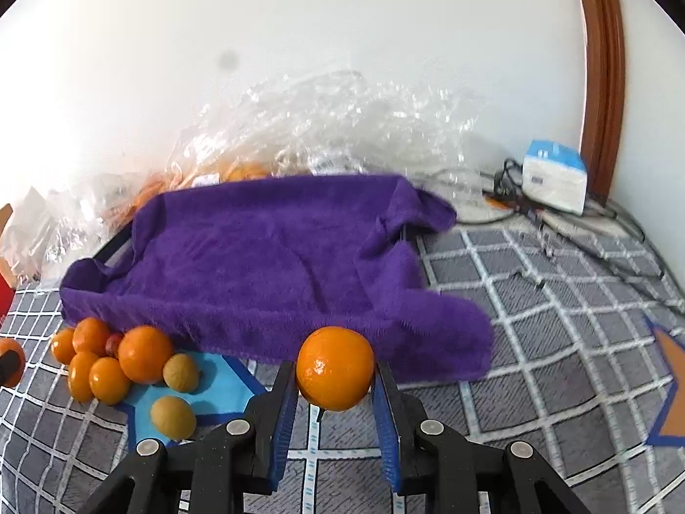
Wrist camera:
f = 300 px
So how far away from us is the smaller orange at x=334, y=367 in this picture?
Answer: 10.1 centimetres.
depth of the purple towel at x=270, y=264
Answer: 25.1 centimetres.
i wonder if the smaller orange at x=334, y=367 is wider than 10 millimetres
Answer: Yes.
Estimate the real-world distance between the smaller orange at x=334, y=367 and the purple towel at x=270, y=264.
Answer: 16.7 centimetres.
